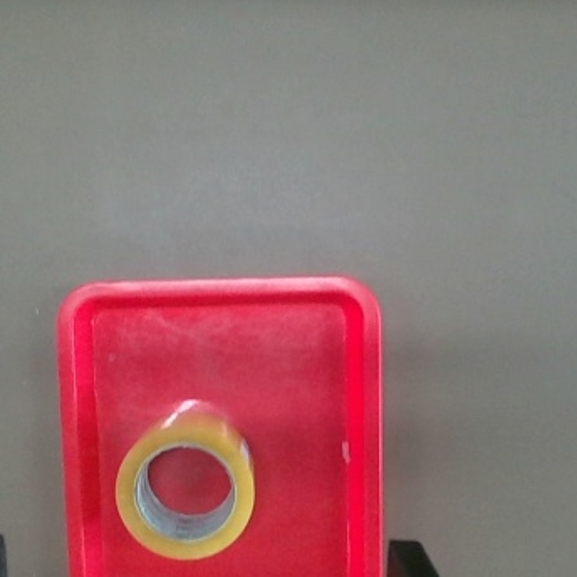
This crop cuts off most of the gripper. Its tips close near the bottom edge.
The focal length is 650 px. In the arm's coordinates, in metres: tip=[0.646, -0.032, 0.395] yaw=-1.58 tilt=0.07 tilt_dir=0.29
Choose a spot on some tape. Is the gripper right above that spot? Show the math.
Tape: pixel (180, 535)
Where the gripper would land: (239, 367)
Offset right in the picture ≈ -0.050 m
Offset up in the picture ≈ -0.133 m
Picture right, in the arm's axes = (cos(yaw), sin(yaw)) = (cos(-1.58), sin(-1.58)) = (-0.009, -1.000)
Picture up, in the arm's axes = (-sin(yaw), cos(yaw)) = (1.000, -0.009)
Move = offset right · picture right + offset up · picture up = -0.050 · (-0.009, -1.000) + (-0.133) · (1.000, -0.009) = (-0.133, 0.051) m
Goal = tip + move = (0.646, -0.032) + (-0.133, 0.051) = (0.513, 0.019) m
Length of the move = √((-0.133)² + 0.051²) = 0.142 m
Lined up (within 0.02 m)? 0.142 ≥ 0.02, so no
